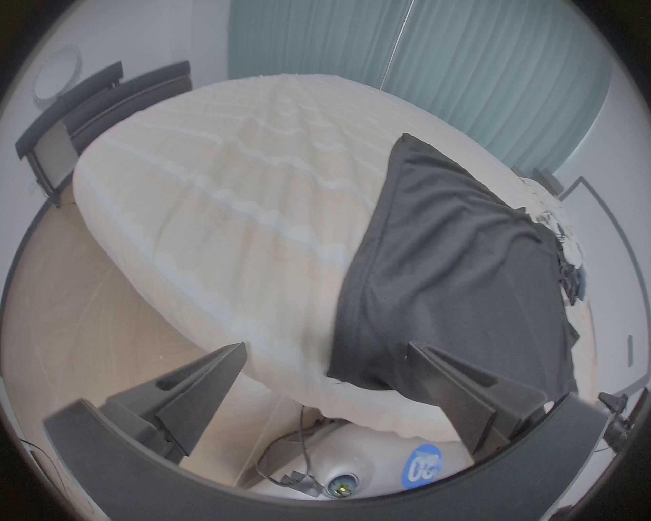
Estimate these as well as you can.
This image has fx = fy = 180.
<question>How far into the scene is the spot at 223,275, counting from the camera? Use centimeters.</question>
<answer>roughly 10.9 centimeters</answer>
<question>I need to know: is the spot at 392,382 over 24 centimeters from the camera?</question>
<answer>no</answer>
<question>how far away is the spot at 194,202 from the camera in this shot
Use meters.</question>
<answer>roughly 0.128 meters</answer>
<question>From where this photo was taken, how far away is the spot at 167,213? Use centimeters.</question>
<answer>roughly 11.7 centimeters</answer>
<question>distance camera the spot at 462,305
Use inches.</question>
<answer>roughly 5.2 inches</answer>
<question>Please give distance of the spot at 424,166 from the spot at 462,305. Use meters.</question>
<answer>roughly 0.233 meters</answer>
